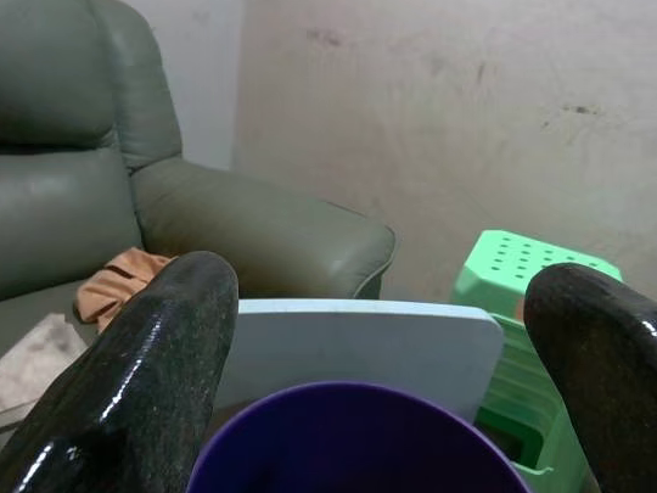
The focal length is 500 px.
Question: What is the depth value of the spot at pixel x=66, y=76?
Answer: 86.9 centimeters

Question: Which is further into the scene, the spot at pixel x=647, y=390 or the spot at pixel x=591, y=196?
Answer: The spot at pixel x=591, y=196

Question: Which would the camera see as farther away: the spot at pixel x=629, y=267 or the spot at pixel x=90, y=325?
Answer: The spot at pixel x=629, y=267

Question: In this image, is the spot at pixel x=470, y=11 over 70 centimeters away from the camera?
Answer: Yes

